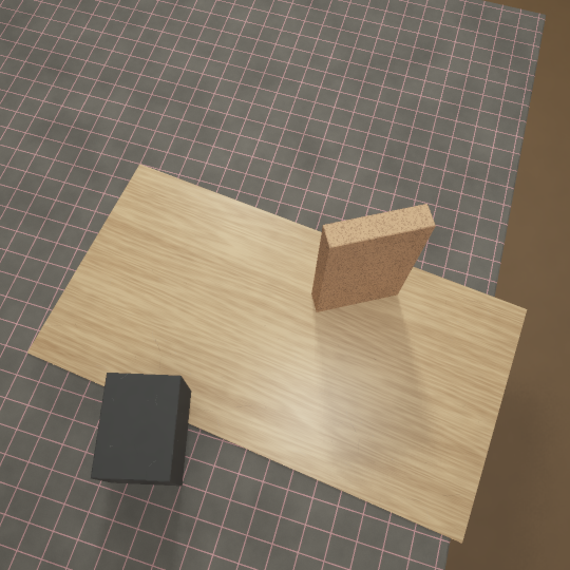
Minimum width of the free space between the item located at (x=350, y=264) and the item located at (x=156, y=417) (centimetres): 16.0
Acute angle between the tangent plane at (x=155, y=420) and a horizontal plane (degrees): 0
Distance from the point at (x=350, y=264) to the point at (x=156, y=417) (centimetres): 22.6
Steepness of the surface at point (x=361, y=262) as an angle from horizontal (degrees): 90
